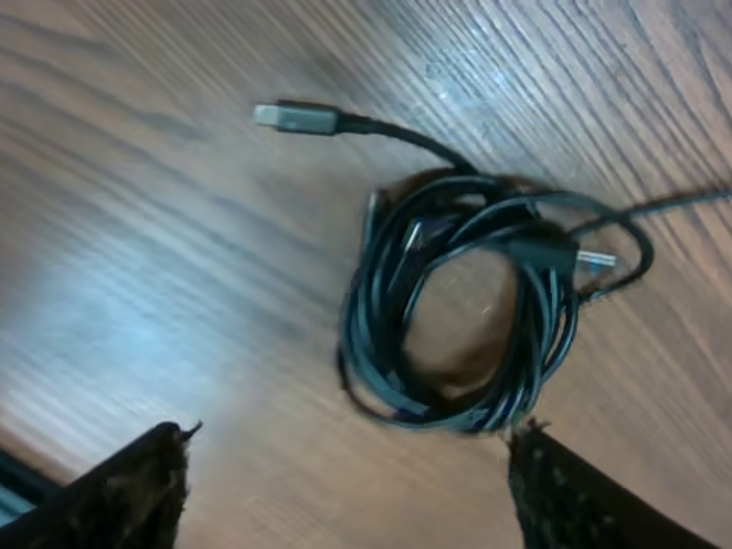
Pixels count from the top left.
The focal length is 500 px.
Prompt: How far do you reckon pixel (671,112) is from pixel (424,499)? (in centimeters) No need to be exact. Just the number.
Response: 22

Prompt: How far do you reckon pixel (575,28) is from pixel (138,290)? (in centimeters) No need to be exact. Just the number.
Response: 21

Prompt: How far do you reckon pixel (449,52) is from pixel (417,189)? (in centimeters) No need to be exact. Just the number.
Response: 5

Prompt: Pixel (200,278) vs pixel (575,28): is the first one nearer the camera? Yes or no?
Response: no

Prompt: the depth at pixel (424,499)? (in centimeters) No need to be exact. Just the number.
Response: 27

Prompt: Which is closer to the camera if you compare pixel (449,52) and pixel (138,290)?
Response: pixel (449,52)

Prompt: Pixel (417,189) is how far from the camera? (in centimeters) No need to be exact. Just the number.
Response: 21

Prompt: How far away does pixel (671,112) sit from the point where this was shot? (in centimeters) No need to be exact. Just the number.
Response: 20

